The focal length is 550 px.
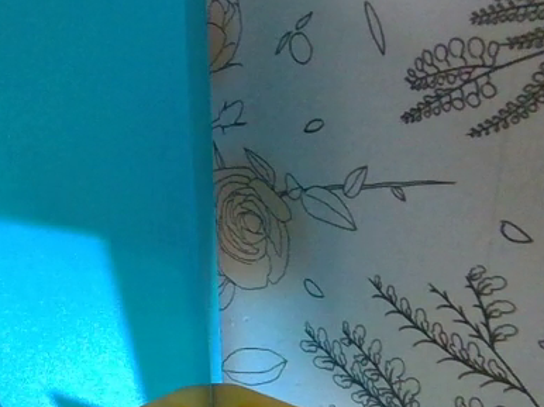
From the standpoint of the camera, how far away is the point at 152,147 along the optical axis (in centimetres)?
9.6

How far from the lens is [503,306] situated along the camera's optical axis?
8.1 centimetres

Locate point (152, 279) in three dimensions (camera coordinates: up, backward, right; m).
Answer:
(-0.015, -0.105, -0.023)

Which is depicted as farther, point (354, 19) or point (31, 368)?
point (31, 368)

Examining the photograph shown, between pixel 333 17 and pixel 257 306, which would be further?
pixel 257 306

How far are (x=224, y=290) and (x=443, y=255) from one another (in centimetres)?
5.2

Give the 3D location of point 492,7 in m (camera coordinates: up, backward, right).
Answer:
(0.025, -0.075, 0.028)

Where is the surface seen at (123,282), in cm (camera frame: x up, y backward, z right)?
(-1.6, -10.6, -2.9)

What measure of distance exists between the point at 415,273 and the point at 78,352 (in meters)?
0.07

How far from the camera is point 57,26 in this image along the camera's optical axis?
89 mm

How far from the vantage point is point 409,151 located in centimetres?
8.6

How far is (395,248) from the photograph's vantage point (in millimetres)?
91

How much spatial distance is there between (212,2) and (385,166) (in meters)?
0.05

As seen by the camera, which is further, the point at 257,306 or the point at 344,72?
the point at 257,306

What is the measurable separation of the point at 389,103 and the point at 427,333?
36 millimetres

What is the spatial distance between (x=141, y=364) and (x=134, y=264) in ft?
0.08

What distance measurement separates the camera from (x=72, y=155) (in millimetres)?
97

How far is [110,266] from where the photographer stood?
105 mm

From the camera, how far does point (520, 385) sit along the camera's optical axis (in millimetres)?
81

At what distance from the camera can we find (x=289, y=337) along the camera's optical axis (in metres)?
0.11
